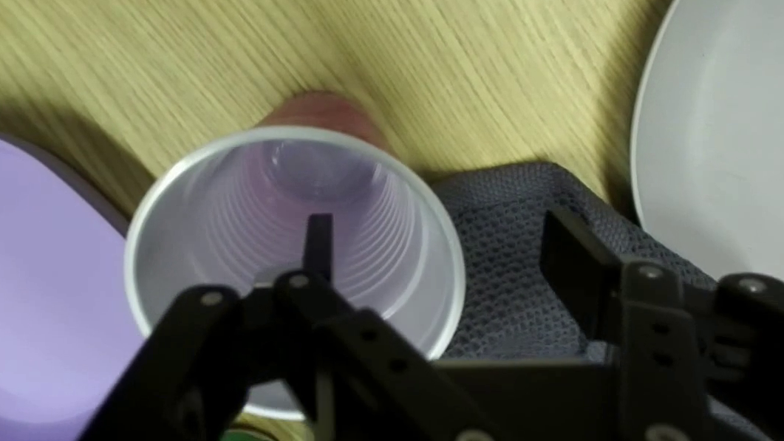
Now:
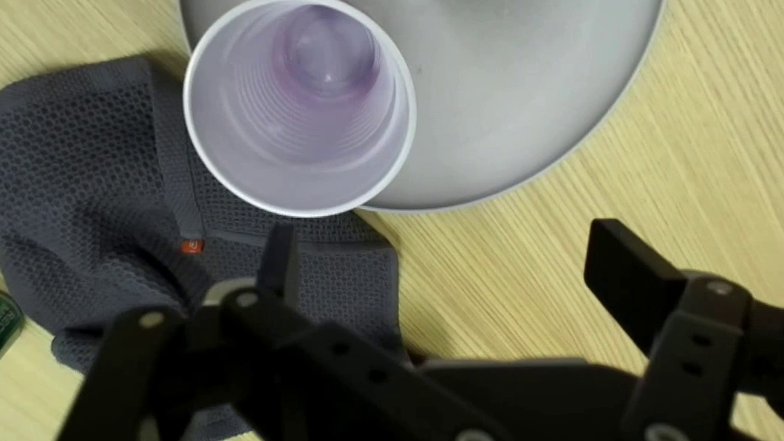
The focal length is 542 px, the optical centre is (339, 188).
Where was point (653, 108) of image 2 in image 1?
out of view
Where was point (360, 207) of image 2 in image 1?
hidden
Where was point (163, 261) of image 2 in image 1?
hidden
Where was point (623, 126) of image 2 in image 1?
out of view
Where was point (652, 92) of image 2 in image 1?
out of view
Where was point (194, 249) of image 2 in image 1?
hidden
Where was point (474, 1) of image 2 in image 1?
out of view
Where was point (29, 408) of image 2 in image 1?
out of view
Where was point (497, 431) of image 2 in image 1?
on the gripper
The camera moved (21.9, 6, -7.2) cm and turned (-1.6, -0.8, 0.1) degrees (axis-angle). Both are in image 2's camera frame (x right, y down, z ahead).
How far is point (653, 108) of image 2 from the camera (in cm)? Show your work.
Same point in image 1: out of view, so can't triangulate
Estimated depth ≈ 32.1 cm
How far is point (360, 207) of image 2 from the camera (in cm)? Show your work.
Same point in image 1: hidden, so can't triangulate
Estimated depth ≈ 34.9 cm
